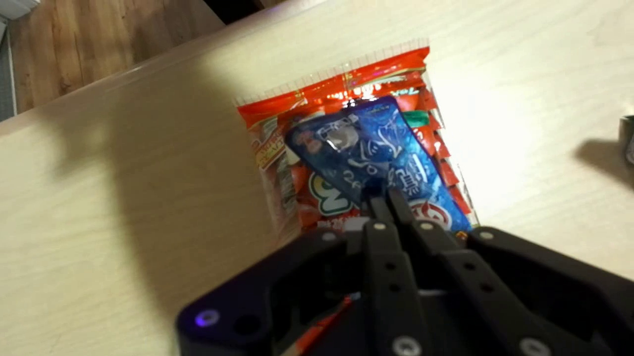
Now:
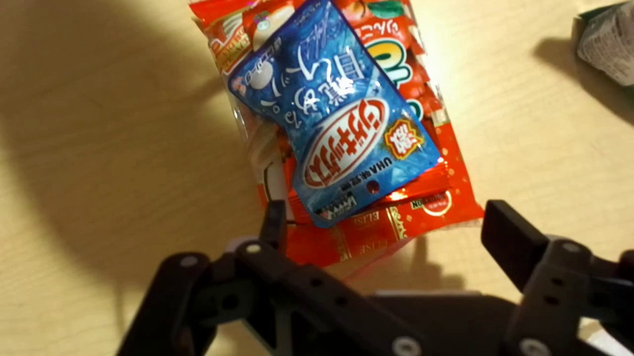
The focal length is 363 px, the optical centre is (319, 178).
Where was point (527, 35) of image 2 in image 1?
[567, 136]
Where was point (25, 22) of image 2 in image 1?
[110, 120]
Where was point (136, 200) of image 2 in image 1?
[176, 279]
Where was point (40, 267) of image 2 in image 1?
[90, 334]
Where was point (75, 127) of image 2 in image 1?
[134, 209]
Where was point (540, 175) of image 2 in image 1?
hidden
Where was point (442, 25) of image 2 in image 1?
[472, 125]
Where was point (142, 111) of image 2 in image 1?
[190, 197]
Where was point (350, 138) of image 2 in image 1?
moved
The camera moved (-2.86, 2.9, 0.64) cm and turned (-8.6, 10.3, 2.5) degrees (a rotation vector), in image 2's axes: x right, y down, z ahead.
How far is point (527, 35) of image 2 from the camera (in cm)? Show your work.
Same point in image 1: (567, 136)
Lens distortion: small
With the camera's turn undone = (567, 136) rotated by (8.6, -10.3, -2.5) degrees = (483, 77)
Shift in x = 483 - 527 = -44 px
Pixels from centre = 483 - 319 = 164 px
Depth = (focal length × move right - pixels from centre × move ahead) / shift = (363 × (-2.86) - 164 × 0.64) / (-44) = (-1038.18 - 104.96) / (-44) = -1143.14 / (-44) = 26.0 cm
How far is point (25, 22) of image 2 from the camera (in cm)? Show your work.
Same point in image 1: (110, 120)
Lens distortion: small
With the camera's turn undone = (110, 120) rotated by (8.6, -10.3, -2.5) degrees = (-3, 62)
Shift in y = 62 - 22 = 40 px
Pixels from centre = 62 - 178 = -116 px
Depth = (focal length × move down - pixels from centre × move ahead) / shift = (363 × 2.9 - (-116) × 0.64) / 40 = (1052.7 - (-74.24)) / 40 = 1126.94 / 40 = 28.2 cm
